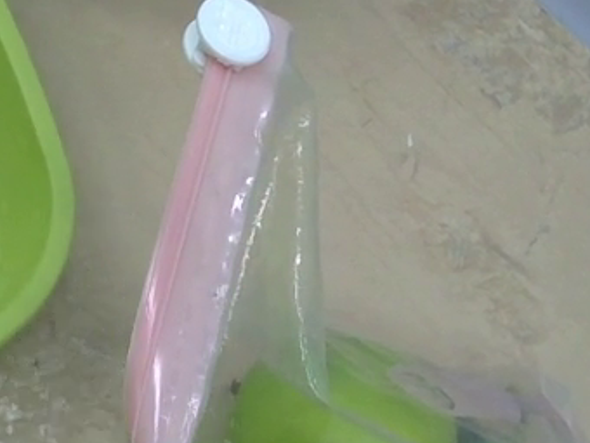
Operator: Compared with pixel (589, 257), is pixel (155, 212) farther from the camera? Return a boolean.
Robot: false
Operator: As seen in the photo, which lies farther from the camera: pixel (441, 311) or pixel (32, 306)?
Robot: pixel (441, 311)
Operator: I want to know how far pixel (78, 242) is from the camera. Answer in centimetres. Leave out the unit.
Robot: 34.9
Operator: If I'm looking through this camera, how far away is pixel (486, 343) (centimetres)? Leave out the unit.
Robot: 41.3
